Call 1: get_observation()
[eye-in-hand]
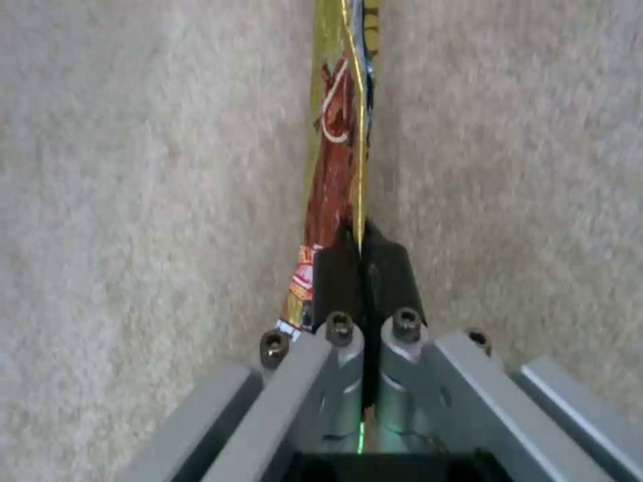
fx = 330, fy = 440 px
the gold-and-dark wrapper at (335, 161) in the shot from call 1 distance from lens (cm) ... 14
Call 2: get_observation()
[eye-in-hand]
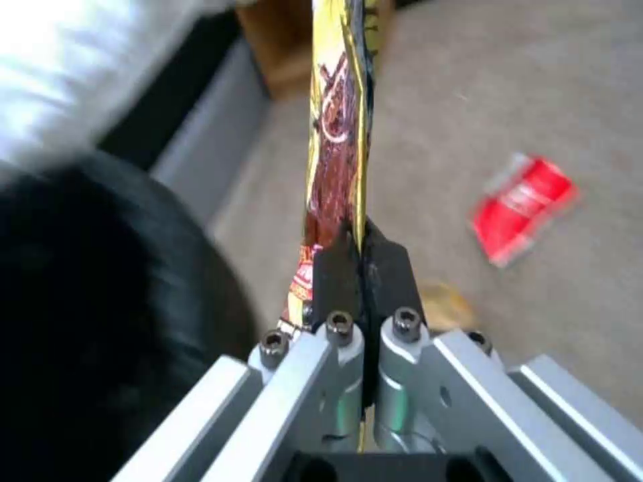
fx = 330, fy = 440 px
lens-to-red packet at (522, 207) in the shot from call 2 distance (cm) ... 53
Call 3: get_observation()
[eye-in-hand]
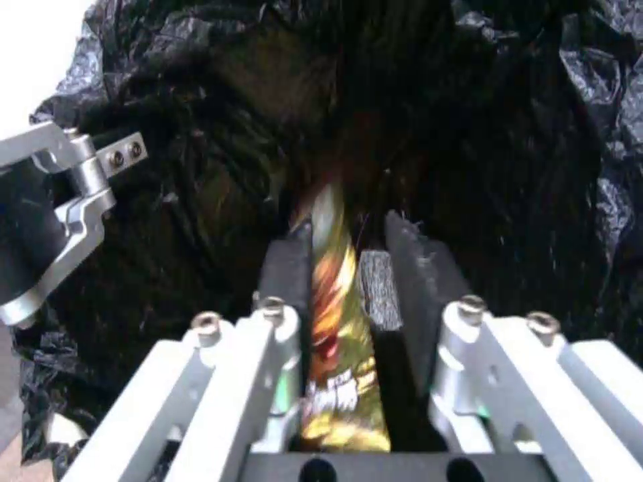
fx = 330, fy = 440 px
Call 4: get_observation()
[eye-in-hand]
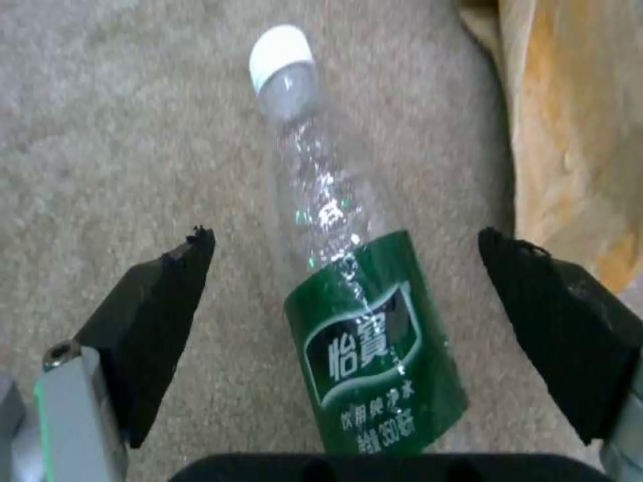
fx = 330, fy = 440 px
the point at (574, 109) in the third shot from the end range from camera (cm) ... 63
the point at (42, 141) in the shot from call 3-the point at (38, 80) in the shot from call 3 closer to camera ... point at (42, 141) in the shot from call 3
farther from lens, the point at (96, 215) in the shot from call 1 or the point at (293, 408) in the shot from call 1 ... point at (96, 215) in the shot from call 1
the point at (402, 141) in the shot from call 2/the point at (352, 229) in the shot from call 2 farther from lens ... point at (402, 141) in the shot from call 2
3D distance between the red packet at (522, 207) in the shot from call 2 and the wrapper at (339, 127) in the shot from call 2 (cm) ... 51
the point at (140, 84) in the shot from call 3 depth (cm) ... 16
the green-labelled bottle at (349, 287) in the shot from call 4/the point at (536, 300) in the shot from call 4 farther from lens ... green-labelled bottle at (349, 287) in the shot from call 4
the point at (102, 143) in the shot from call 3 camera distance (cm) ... 15
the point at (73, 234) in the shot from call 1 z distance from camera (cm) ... 20
